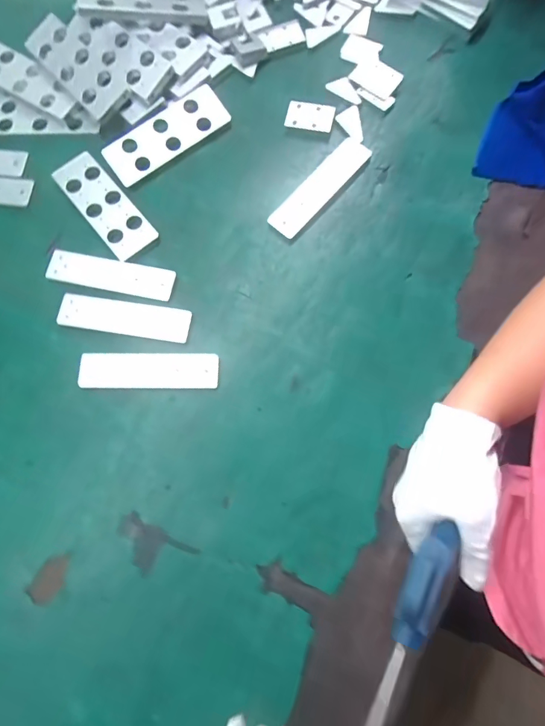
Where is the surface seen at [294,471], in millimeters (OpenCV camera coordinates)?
(23, 115, 441)

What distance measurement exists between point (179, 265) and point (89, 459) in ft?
0.806

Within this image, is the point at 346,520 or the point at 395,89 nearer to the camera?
the point at 346,520

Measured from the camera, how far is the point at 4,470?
0.450 metres

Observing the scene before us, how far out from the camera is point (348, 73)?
54.8 centimetres

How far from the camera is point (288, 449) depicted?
44.7cm

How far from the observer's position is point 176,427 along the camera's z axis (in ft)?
1.492

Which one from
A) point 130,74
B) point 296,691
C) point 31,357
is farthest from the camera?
point 130,74

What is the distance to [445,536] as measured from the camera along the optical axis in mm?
272

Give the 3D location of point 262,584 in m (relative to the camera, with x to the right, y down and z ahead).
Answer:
(-0.010, 0.223, 0.416)

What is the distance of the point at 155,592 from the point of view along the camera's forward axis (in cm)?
41.7

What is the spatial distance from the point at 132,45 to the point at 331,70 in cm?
25.8

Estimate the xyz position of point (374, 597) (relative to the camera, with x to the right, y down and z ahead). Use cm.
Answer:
(9.9, 22.7, 40.1)

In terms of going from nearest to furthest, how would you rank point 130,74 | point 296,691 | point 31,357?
point 296,691, point 31,357, point 130,74

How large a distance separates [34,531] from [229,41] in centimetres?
66.2

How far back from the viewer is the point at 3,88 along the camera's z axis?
0.554 m

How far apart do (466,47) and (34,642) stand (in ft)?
2.832

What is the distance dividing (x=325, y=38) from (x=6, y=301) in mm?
539

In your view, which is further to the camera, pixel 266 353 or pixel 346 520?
pixel 266 353

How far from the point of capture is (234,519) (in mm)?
432

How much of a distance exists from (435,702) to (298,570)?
3.393 feet

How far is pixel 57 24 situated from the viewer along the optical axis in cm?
53.5
